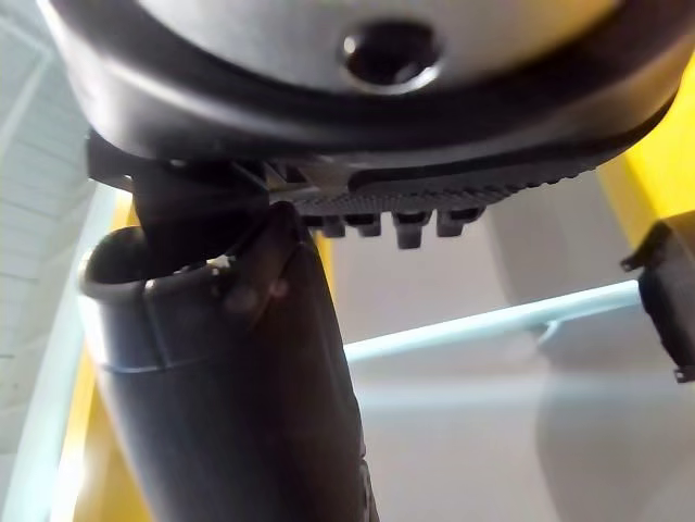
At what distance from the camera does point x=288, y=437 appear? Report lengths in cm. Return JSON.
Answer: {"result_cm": 6.3}
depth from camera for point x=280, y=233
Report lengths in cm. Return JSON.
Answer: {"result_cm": 6.6}
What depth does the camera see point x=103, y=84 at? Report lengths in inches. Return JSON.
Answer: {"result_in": 2.0}
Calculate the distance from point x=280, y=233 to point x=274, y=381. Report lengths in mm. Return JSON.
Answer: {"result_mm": 28}
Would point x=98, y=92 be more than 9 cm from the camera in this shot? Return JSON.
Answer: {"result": false}
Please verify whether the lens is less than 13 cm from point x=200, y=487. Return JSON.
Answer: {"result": true}
